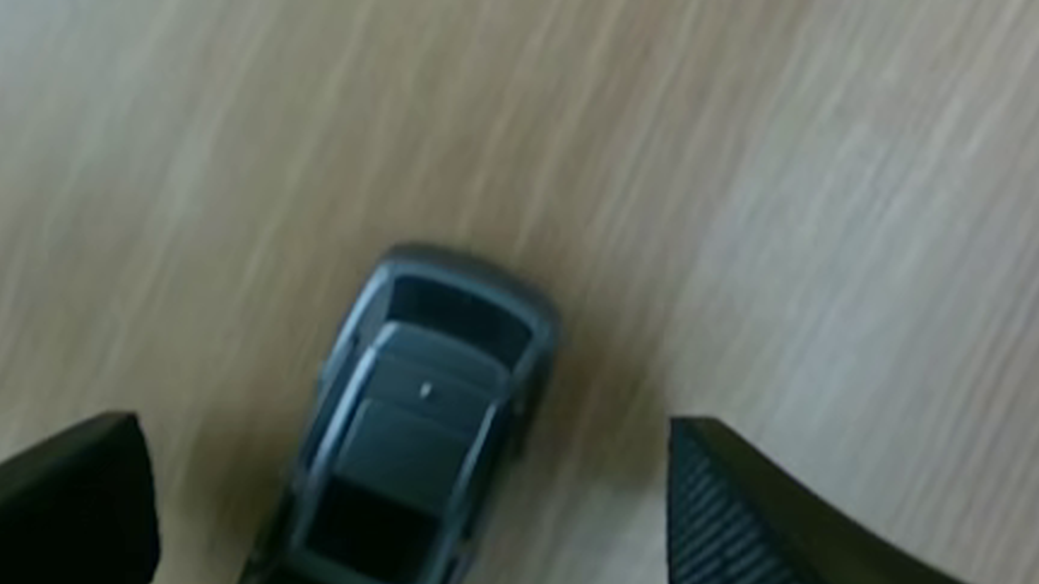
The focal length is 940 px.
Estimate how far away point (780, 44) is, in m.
0.127
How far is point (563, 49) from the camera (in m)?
0.125
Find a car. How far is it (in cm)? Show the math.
Location: (438, 368)
Endpoints: (289, 470), (474, 544)
Apparent size = √((474 − 289)² + (544 − 470)²) = 199 px
True size ≈ 2.4 cm
Depth = focal length × true size / apparent size = 940 × 2.4 / 199 = 11.3 cm
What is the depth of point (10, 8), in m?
0.120
